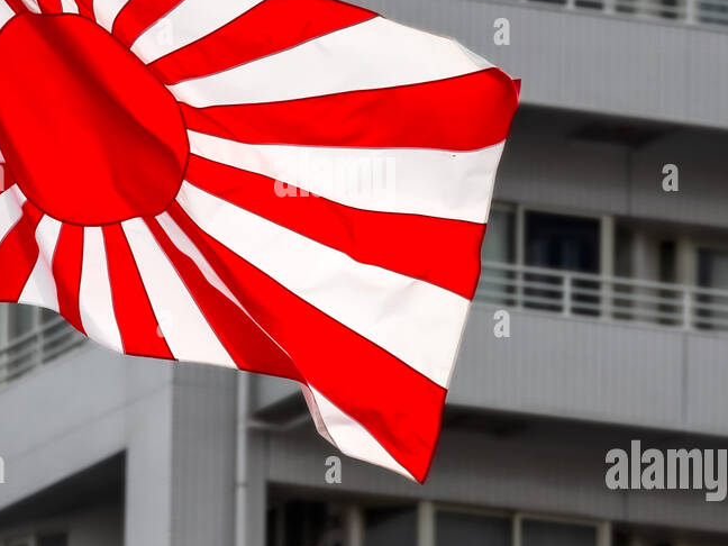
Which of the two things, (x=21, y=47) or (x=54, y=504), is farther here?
(x=54, y=504)

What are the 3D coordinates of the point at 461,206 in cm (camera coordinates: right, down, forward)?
(54, -37, 1903)

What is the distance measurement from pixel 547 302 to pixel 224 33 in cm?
2224

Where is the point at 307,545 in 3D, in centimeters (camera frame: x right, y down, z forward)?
(-65, 312, 3935)

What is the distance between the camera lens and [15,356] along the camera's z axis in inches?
1624

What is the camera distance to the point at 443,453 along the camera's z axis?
130ft

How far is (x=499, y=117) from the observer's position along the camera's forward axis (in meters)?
19.1

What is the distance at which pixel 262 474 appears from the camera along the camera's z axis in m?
38.6

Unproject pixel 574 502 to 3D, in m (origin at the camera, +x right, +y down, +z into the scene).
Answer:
(2.46, 2.68, 40.06)

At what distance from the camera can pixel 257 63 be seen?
18733 mm

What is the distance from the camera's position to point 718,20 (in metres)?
42.3

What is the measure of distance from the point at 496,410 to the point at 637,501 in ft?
8.13

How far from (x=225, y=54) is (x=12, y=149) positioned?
127 centimetres

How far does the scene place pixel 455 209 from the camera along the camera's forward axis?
1902cm

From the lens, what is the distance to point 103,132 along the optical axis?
61.5 ft

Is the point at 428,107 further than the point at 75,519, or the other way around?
the point at 75,519

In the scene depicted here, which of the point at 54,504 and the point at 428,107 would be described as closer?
the point at 428,107

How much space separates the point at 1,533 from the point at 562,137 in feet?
26.9

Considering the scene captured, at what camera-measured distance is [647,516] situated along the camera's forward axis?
4029cm

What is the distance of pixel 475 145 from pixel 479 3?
20.5 metres

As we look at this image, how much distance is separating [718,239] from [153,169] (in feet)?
77.7
